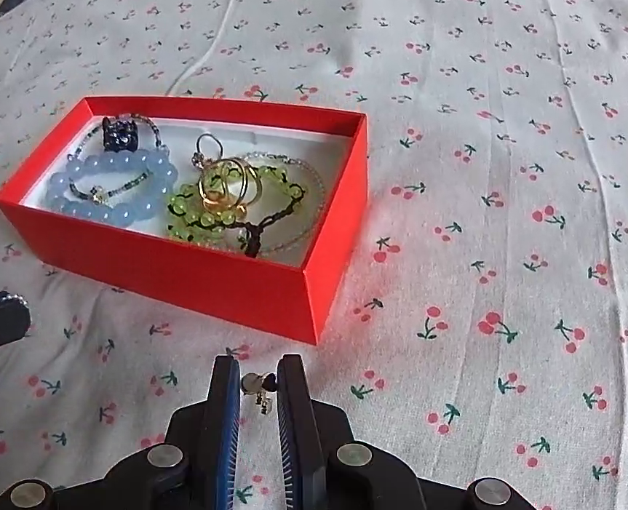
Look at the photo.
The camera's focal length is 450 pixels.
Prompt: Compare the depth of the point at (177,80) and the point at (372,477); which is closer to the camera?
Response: the point at (372,477)

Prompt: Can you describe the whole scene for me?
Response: An open red box with a white inside sits on a white cloth printed with small red cherries and green leaves. The box holds jewelry, including a light blue beaded bracelet, a green beaded one and some gold-colored rings. In front of it, a dark gripper has a small shiny item between its two jaws.

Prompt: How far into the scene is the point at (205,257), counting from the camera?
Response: around 0.160 m

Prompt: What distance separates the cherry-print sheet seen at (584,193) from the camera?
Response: around 0.213 m

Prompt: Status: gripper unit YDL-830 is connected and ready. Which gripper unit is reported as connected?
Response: The connected gripper unit is YDL-830.

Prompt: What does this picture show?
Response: It shows a gripper with a small shiny item between its jaws, in front of an open red box of jewelry on a cherry-patterned cloth.

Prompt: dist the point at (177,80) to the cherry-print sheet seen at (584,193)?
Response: around 0.289 m

